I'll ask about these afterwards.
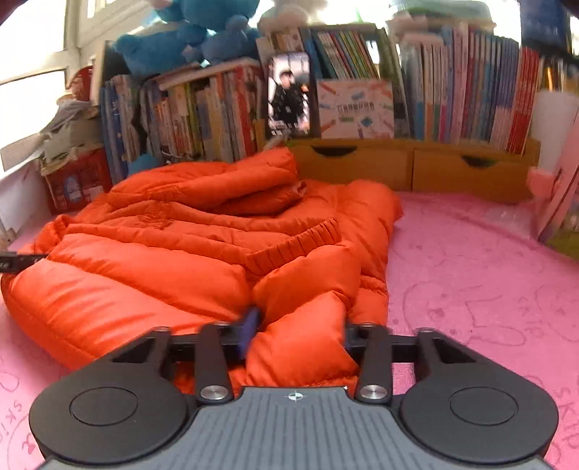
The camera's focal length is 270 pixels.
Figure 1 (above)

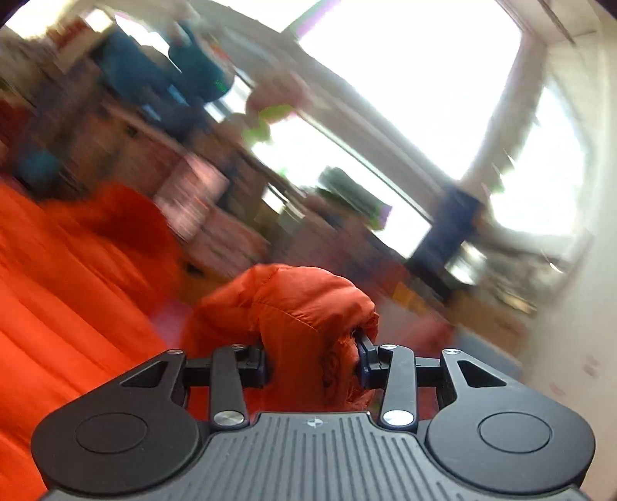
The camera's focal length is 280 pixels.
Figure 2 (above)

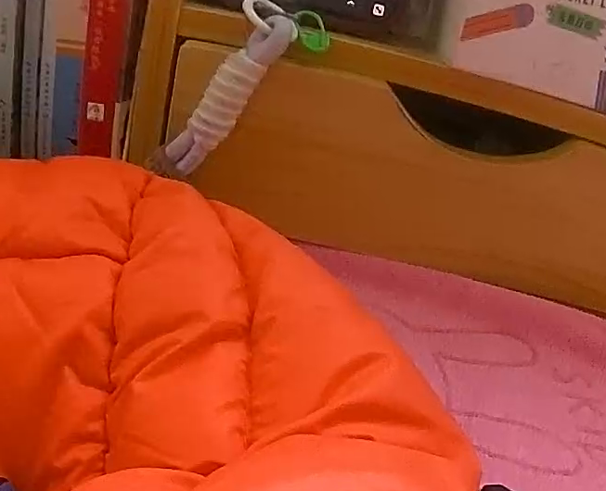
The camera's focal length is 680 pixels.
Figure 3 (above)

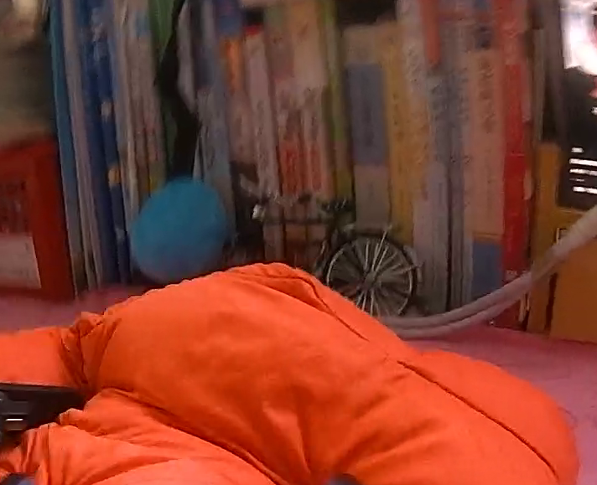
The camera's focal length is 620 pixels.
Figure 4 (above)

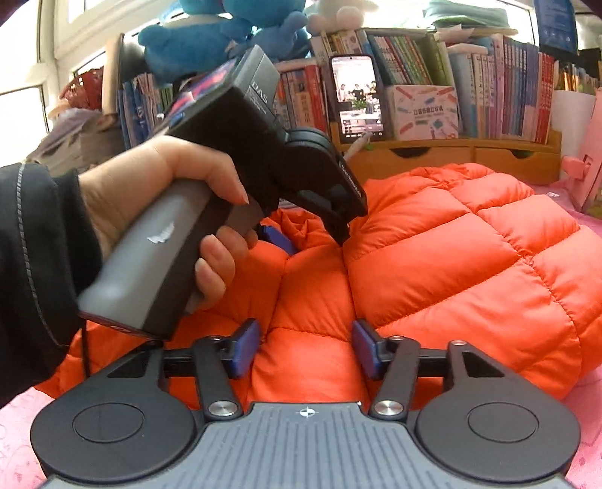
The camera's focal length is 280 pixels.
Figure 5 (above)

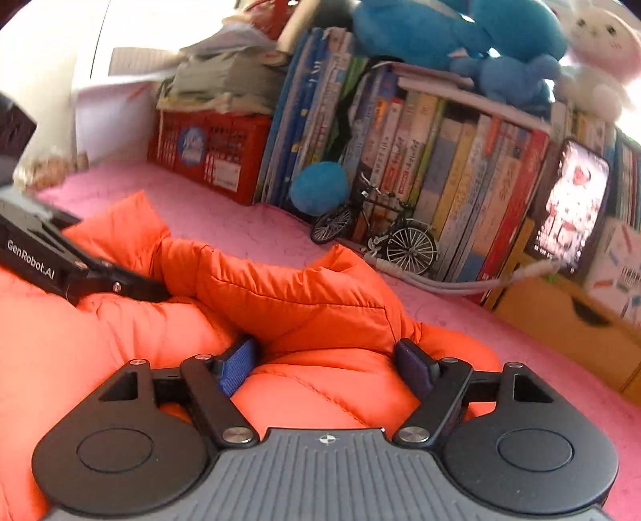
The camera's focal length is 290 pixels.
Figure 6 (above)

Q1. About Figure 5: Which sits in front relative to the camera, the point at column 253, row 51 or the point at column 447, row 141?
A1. point at column 253, row 51

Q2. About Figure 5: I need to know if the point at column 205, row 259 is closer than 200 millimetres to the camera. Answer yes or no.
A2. yes

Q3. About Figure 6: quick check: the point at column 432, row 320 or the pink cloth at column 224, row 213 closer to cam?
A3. point at column 432, row 320

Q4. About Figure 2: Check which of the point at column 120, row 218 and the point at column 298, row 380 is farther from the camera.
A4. point at column 120, row 218

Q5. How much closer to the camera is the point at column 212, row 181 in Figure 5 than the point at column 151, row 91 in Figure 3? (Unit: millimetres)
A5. 125

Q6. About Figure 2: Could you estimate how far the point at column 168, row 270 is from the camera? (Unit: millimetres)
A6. 339

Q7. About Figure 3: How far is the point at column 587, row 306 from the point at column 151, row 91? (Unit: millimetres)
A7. 194

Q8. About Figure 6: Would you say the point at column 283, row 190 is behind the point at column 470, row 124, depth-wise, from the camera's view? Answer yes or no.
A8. yes

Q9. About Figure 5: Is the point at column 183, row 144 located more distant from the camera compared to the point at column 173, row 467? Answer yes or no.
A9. yes

